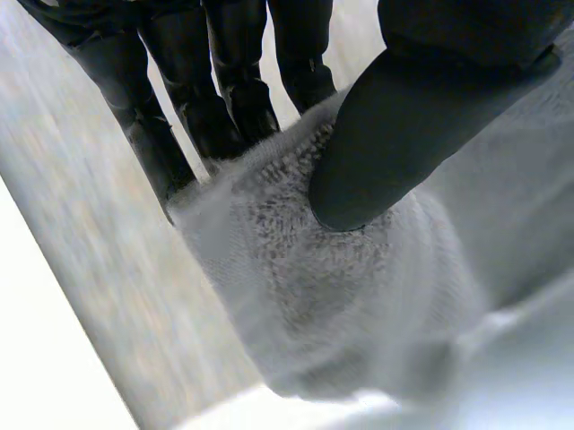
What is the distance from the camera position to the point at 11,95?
54.7 cm

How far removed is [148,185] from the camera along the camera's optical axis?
0.587 m

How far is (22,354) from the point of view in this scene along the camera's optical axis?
1.471 ft

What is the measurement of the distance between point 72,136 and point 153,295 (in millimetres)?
290

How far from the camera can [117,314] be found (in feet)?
1.936

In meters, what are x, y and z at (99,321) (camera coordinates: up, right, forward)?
(-0.174, -0.317, 0.587)

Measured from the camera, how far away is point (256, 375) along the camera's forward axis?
2.057 ft

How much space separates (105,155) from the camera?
1.875 feet

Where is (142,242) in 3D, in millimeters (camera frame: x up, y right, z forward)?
(-41, -244, 587)

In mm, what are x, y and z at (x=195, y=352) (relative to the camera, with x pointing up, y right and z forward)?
(-234, -161, 609)

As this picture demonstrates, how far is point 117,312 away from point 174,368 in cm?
13.8

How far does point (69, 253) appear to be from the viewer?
57.4cm

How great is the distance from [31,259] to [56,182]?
0.127m

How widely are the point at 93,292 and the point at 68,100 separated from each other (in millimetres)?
314

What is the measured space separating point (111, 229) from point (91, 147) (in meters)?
0.138

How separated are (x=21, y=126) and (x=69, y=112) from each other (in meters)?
0.076

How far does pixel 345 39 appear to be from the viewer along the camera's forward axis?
584mm

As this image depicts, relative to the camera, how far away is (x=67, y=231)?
0.571m
